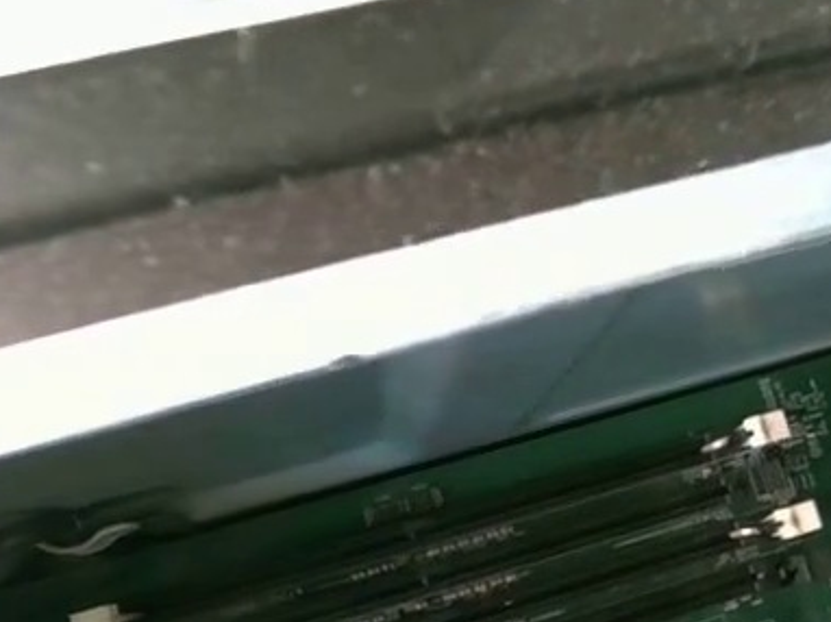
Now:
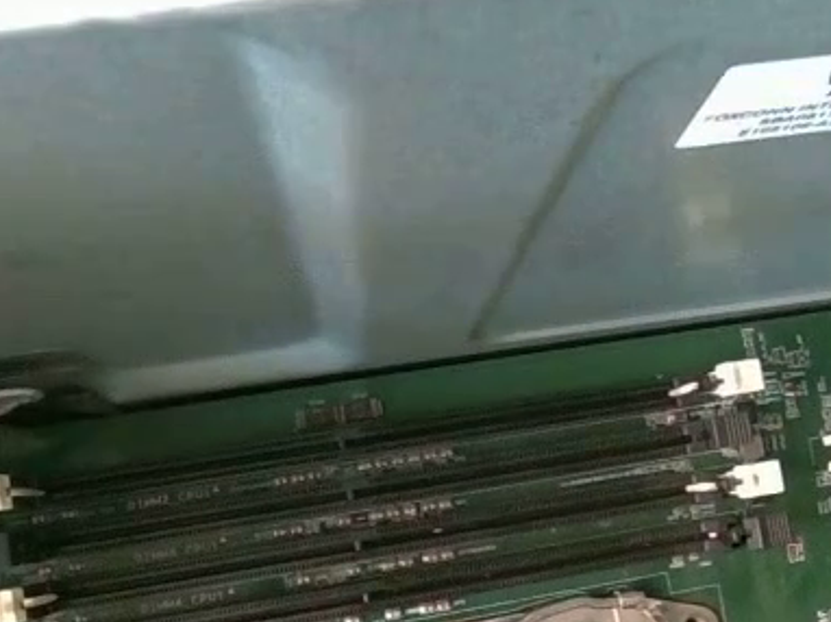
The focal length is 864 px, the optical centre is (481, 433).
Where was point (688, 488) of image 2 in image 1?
[732, 534]
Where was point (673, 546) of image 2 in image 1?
[726, 591]
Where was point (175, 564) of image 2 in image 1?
out of view
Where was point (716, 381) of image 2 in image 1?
[746, 434]
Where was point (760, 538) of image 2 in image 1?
[807, 572]
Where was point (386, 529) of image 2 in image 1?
[461, 608]
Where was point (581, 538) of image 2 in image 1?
[641, 593]
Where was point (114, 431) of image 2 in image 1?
[200, 549]
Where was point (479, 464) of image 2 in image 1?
[538, 536]
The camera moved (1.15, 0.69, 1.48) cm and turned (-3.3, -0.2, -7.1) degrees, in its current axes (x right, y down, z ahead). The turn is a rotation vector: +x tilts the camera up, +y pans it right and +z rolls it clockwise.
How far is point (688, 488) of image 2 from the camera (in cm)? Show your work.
Match in image 1: (732, 534)
Lens distortion: small
With the camera's turn undone = (732, 534) rotated by (3.3, 0.2, 7.1) degrees = (722, 514)
Disparity in x = 722 − 688 = 34 px
Pixels from centre = 722 − 481 = 241 px
Depth = (focal length × move right − pixels from centre × move ahead) / disparity = (864 × 1.15 − 241 × 1.48) / 34 = (993.6 − 356.68) / 34 = 636.92 / 34 = 18.7 cm
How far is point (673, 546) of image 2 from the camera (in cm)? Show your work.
Match in image 1: (726, 591)
Lens distortion: small
With the camera's turn undone = (726, 591) rotated by (3.3, 0.2, 7.1) degrees = (709, 569)
Disparity in x = 709 − 673 = 36 px
Pixels from centre = 709 − 481 = 228 px
Depth = (focal length × move right − pixels from centre × move ahead) / disparity = (864 × 1.15 − 228 × 1.48) / 36 = (993.6 − 337.44) / 36 = 656.16 / 36 = 18.2 cm
